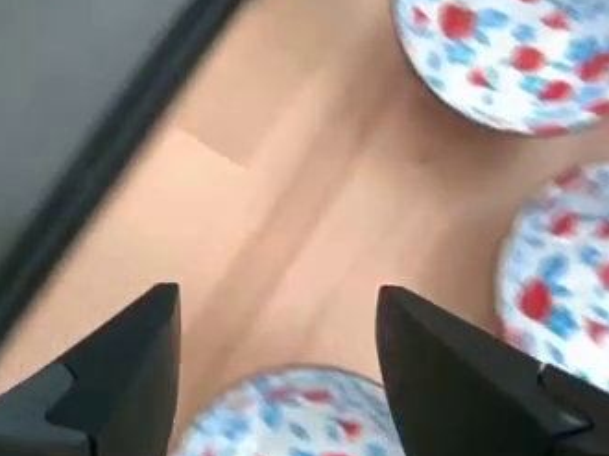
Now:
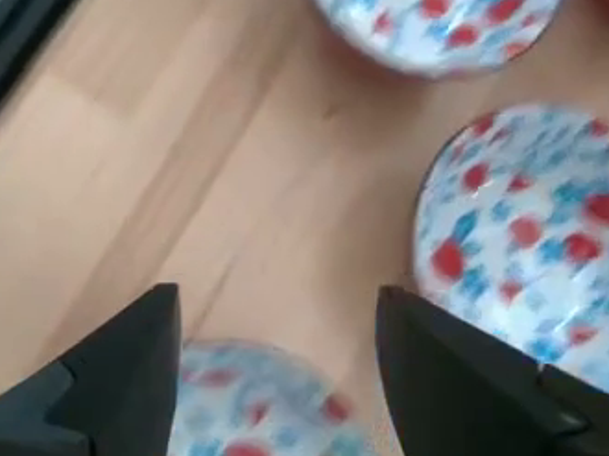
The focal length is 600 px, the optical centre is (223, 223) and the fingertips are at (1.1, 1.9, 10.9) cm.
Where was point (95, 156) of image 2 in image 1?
[213, 199]
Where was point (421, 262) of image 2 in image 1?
[506, 300]
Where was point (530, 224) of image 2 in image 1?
out of view
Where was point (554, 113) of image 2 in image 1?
out of view
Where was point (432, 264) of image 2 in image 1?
[517, 302]
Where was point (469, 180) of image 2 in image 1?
[557, 226]
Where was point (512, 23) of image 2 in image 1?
[605, 80]
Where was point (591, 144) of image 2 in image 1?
out of view
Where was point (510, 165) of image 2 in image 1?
[598, 214]
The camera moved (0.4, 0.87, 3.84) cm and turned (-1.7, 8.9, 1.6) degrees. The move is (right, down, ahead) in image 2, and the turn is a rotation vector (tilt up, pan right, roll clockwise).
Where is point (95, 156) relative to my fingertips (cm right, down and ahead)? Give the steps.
Match in image 1: (213, 199)
Lens distortion: small
Without the rotation = (213, 199) rotated by (1.7, -8.9, -1.6) degrees = (118, 182)
Disparity in y = 182 - 156 = 26 px
Pixels from centre = 182 - 223 = -41 px
Depth = (focal length * move down - pixels from centre * move ahead) / disparity = (600 * 0.87 - (-41) * 3.84) / 26 = (522 - (-157.44)) / 26 = 679.44 / 26 = 26.1 cm
Right of the camera = (x - centre x) * depth / focal length = (95 - 223) * 26.1 / 600 = -5.6 cm
Down from the camera = (y - centre y) * depth / focal length = (156 - 223) * 26.1 / 600 = -2.9 cm
Offset = (right, down, depth) - fingertips = (-5.6, -2.9, 26.1) - (1.1, 1.9, 10.9) = (-6.7, -4.8, 15.2) cm
Is that point where the fingertips would close? no
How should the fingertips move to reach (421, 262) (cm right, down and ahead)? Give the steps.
Match in image 1: (506, 300)
Lens distortion: small, but there's too little parallax to triangulate reliably
Depth ~ 24.5 cm
Right of the camera = (x - centre x) * depth / focal length = (421 - 223) * 24.5 / 600 = 8.1 cm
Down from the camera = (y - centre y) * depth / focal length = (262 - 223) * 24.5 / 600 = 1.6 cm
Offset = (right, down, depth) - fingertips = (8.1, 1.6, 24.5) - (1.1, 1.9, 10.9) = (7.0, -0.3, 13.6) cm
Is that point where the fingertips would close? no
